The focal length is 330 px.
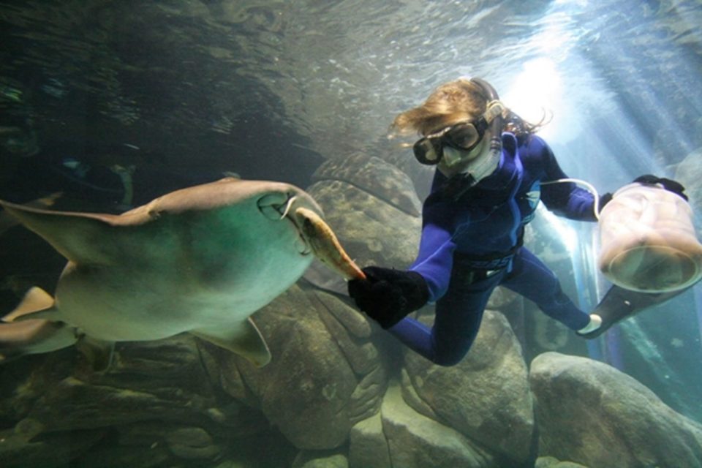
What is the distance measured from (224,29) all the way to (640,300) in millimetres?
10374

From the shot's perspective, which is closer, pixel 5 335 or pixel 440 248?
pixel 440 248

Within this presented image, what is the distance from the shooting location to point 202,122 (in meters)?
11.5

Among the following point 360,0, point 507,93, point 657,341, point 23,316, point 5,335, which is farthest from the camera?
point 507,93

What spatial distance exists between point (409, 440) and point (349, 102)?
10.6 m

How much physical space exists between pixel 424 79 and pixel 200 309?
1205 centimetres

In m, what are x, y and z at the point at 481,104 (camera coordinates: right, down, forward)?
(1.21, -1.20, 3.04)

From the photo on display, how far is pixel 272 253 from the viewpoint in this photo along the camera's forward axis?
5.66 feet

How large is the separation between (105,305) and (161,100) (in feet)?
32.7

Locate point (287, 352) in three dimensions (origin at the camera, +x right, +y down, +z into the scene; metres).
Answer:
(-1.21, 2.24, 6.22)

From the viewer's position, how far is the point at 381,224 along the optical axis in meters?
8.21

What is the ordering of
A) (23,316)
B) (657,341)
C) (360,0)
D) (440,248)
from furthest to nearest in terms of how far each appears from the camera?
(657,341)
(360,0)
(23,316)
(440,248)

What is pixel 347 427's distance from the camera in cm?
676

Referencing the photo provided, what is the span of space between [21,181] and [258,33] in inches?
337

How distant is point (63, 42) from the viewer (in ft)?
26.0

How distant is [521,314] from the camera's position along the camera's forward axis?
8.78 metres

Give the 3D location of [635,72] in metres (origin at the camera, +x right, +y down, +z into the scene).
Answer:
(13.93, -7.89, 16.08)

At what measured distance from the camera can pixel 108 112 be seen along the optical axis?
10.7 metres

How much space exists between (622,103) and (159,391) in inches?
1037

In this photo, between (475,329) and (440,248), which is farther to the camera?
(475,329)

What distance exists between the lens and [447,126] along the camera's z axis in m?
2.82

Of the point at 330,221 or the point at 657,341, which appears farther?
the point at 657,341

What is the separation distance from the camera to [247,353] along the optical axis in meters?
3.47
